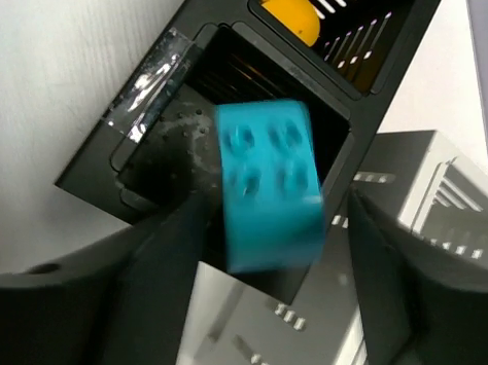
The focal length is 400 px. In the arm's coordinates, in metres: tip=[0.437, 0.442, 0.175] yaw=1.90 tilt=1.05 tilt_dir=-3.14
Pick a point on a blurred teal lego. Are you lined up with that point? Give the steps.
Blurred teal lego: at (270, 182)
Going straight down, the gripper lands at: (275, 196)
Offset right in the image ≈ -0.009 m
Offset up in the image ≈ 0.005 m
Image right, in the arm's axes = (cos(yaw), sin(yaw)) = (cos(1.90), sin(1.90)) = (-0.323, 0.946)
Image up, in the arm's axes = (-sin(yaw), cos(yaw)) = (-0.946, -0.323)
Move = offset right * image right + offset up * image up = -0.009 * (-0.323, 0.946) + 0.005 * (-0.946, -0.323) = (-0.002, -0.010) m
New position = tip + move = (0.437, 0.442) + (-0.002, -0.010) = (0.435, 0.432) m
Distance to move = sqrt((-0.002)^2 + (-0.010)^2) = 0.010 m
Lined up (within 0.02 m)? 0.010 < 0.02, so yes
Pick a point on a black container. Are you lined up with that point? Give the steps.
Black container: at (394, 55)
Going straight down, the gripper lands at: (275, 196)
Offset right in the image ≈ 0.075 m
Offset up in the image ≈ 0.071 m
Image right, in the arm's axes = (cos(yaw), sin(yaw)) = (cos(1.90), sin(1.90)) = (-0.323, 0.946)
Image up, in the arm's axes = (-sin(yaw), cos(yaw)) = (-0.946, -0.323)
Move = offset right * image right + offset up * image up = 0.075 * (-0.323, 0.946) + 0.071 * (-0.946, -0.323) = (-0.091, 0.048) m
New position = tip + move = (0.437, 0.442) + (-0.091, 0.048) = (0.346, 0.490) m
Distance to move = sqrt((-0.091)^2 + 0.048^2) = 0.103 m
Lined up (within 0.02 m)? 0.103 >= 0.02, so no
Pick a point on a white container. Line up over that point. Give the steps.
White container: at (431, 197)
Going straight down, the gripper lands at: (275, 196)
Offset right in the image ≈ 0.103 m
Offset up in the image ≈ -0.001 m
Image right, in the arm's axes = (cos(yaw), sin(yaw)) = (cos(1.90), sin(1.90)) = (-0.323, 0.946)
Image up, in the arm's axes = (-sin(yaw), cos(yaw)) = (-0.946, -0.323)
Move = offset right * image right + offset up * image up = 0.103 * (-0.323, 0.946) + (-0.001) * (-0.946, -0.323) = (-0.032, 0.098) m
New position = tip + move = (0.437, 0.442) + (-0.032, 0.098) = (0.405, 0.540) m
Distance to move = sqrt((-0.032)^2 + 0.098^2) = 0.103 m
Lined up before the move (within 0.02 m)? 0.103 >= 0.02, so no
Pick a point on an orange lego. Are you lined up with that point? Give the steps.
Orange lego: at (292, 14)
Going straight down, the gripper lands at: (275, 196)
Offset right in the image ≈ 0.053 m
Offset up in the image ≈ 0.112 m
Image right, in the arm's axes = (cos(yaw), sin(yaw)) = (cos(1.90), sin(1.90)) = (-0.323, 0.946)
Image up, in the arm's axes = (-sin(yaw), cos(yaw)) = (-0.946, -0.323)
Move = offset right * image right + offset up * image up = 0.053 * (-0.323, 0.946) + 0.112 * (-0.946, -0.323) = (-0.123, 0.014) m
New position = tip + move = (0.437, 0.442) + (-0.123, 0.014) = (0.314, 0.456) m
Distance to move = sqrt((-0.123)^2 + 0.014^2) = 0.124 m
Lined up (within 0.02 m)? 0.124 >= 0.02, so no
